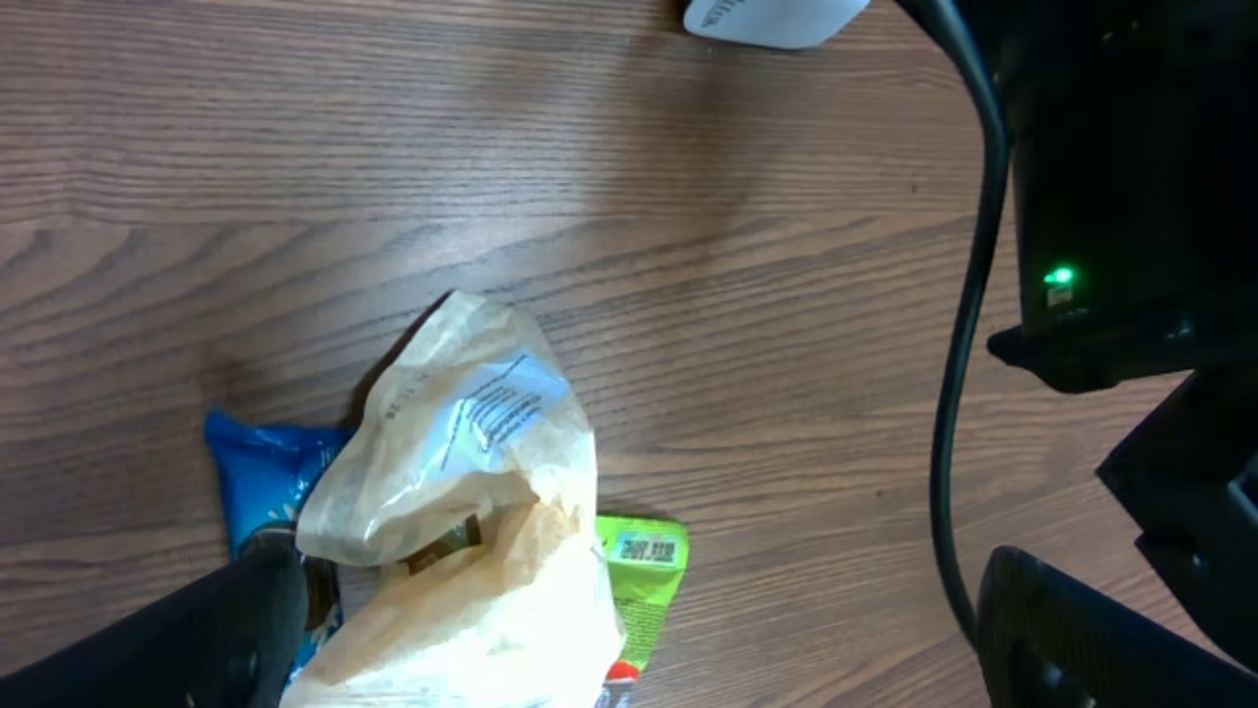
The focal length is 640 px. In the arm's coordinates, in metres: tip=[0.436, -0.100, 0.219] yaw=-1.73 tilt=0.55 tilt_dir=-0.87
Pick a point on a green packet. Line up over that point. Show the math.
Green packet: pixel (643, 541)
Spot straight below the gripper: (473, 425)
Gap right in the image ≈ 0.095 m
Gap up in the image ≈ -0.075 m
Image right, in the arm's axes = (cos(yaw), sin(yaw)) = (cos(-1.73), sin(-1.73)) = (-0.159, -0.987)
Image up, in the arm's axes = (-sin(yaw), cos(yaw)) = (0.987, -0.159)
Move = gap right * image right + gap up * image up = 0.095 * (-0.159, -0.987) + (-0.075) * (0.987, -0.159) = (-0.089, -0.082) m
Target = tip + move = (0.436, -0.100) + (-0.089, -0.082) = (0.347, -0.182) m
Length of the move = sqrt((-0.089)^2 + (-0.082)^2) = 0.121 m
Lined up before moving (within 0.02 m)? 0.121 >= 0.02, so no
